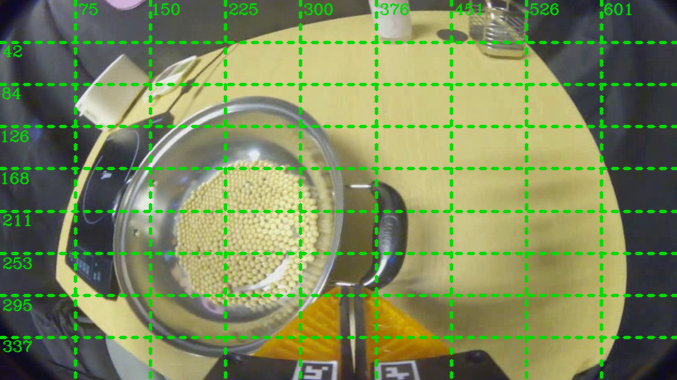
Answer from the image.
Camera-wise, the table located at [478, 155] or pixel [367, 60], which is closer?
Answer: the table located at [478, 155]
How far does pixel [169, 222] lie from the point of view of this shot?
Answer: ~27.3 centimeters
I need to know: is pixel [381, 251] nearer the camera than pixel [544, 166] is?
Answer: yes
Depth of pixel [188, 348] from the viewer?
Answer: ~15.4 centimeters
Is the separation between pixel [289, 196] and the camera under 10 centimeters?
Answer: no
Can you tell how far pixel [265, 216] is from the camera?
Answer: ~25.7 centimeters
